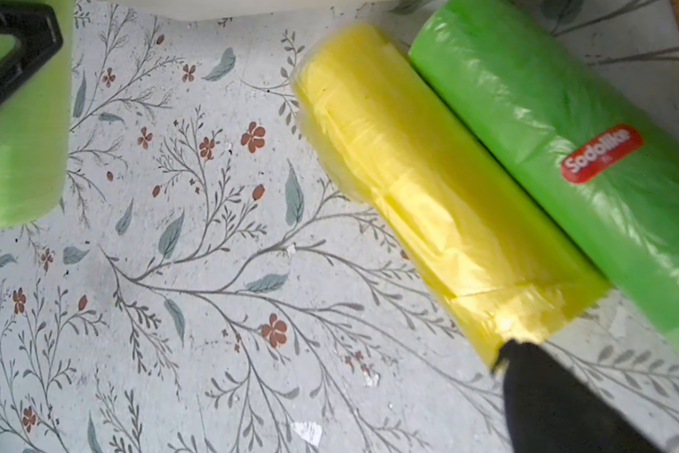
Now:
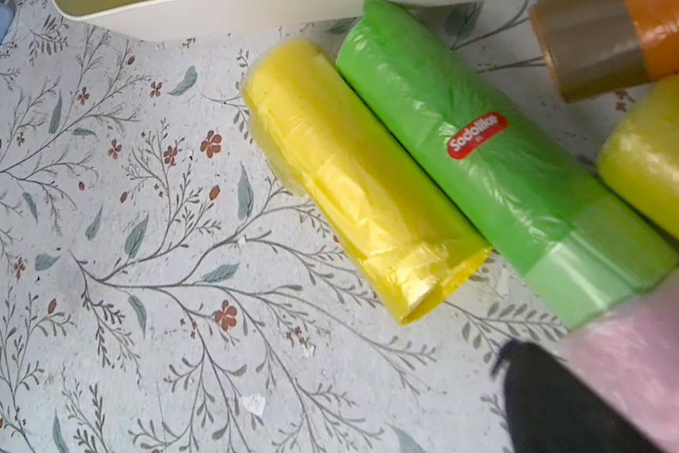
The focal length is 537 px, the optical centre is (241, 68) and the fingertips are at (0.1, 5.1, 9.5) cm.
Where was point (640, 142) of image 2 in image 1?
out of view
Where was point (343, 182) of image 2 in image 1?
[424, 203]
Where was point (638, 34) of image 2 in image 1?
out of view
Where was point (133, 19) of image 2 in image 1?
out of view
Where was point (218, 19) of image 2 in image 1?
out of view
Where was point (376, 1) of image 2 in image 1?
out of view
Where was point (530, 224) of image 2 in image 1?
out of view
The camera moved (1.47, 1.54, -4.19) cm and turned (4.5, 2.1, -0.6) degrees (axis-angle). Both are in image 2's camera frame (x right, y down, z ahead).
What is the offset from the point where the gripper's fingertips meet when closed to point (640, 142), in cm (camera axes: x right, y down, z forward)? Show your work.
Same point in image 1: out of view, so can't triangulate
Estimated depth ~ 18.5 cm
Right of the camera ~ 13.8 cm
Down from the camera ~ 2.4 cm
From the fingertips = (right, down, depth) - fingertips = (13.8, 2.4, 18.5) - (0.1, 5.1, 9.5) = (13.7, -2.7, 9.0) cm
Between the fingers? no
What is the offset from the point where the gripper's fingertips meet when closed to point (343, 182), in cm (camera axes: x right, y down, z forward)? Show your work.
Same point in image 1: (424, 203)
Lens distortion: small
Corrected for the turn = (424, 203) rotated by (-4.5, -2.1, 0.6) degrees = (405, 249)
Disparity in y = 249 - 182 = 67 px
Pixels from centre = 249 - 68 = 181 px
Depth = (focal length * move down - pixels from centre * move ahead) / disparity = (537 * 1.54 - 181 * (-4.19)) / 67 = (826.98 - (-758.39)) / 67 = 1585.37 / 67 = 23.7 cm
Right of the camera ~ 4.5 cm
Down from the camera ~ 4.7 cm
From the fingertips = (right, down, depth) - fingertips = (4.5, 4.7, 23.7) - (0.1, 5.1, 9.5) = (4.4, -0.4, 14.2) cm
Between the fingers? no
